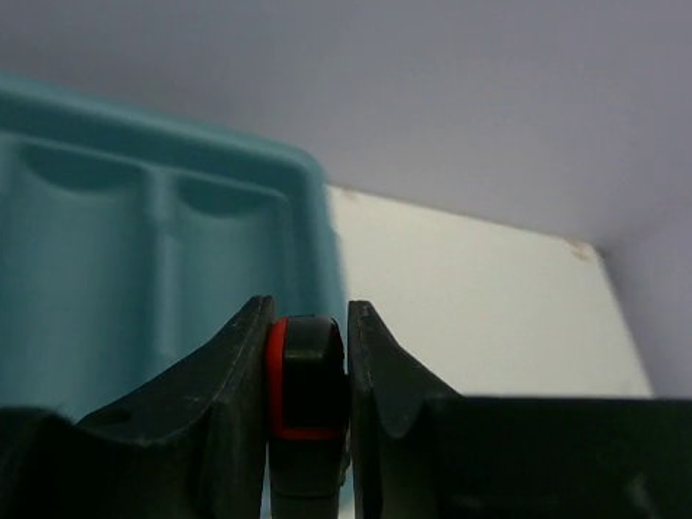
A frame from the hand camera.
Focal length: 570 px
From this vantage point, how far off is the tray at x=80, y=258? 43.0 cm.
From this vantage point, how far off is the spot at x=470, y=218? 72.3 cm.
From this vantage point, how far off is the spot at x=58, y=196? 43.0 cm.
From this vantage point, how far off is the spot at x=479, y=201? 65.5 cm.
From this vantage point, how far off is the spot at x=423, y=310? 61.1 cm.
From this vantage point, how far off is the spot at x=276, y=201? 49.9 cm.
